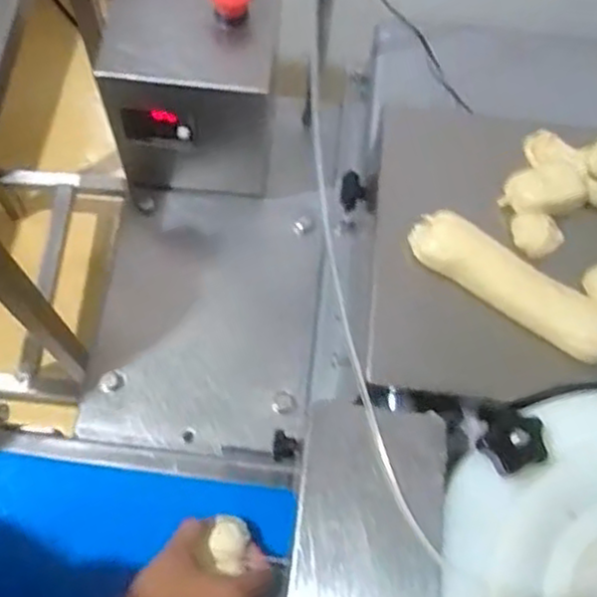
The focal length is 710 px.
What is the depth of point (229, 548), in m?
0.544
